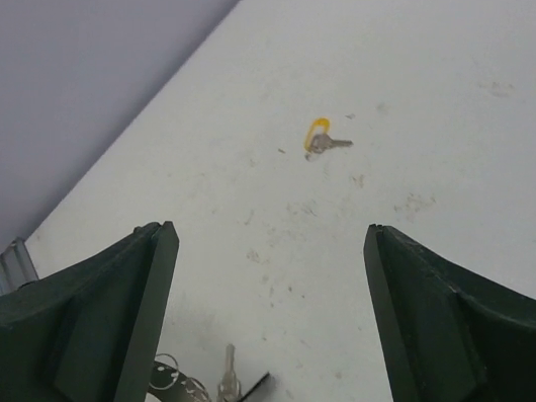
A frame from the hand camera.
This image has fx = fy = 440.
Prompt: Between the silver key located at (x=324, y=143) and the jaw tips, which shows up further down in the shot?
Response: The jaw tips

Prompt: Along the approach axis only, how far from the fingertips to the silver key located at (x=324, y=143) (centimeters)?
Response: 27.4 centimeters

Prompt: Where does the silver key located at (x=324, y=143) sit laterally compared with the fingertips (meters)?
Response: Right 0.056 meters

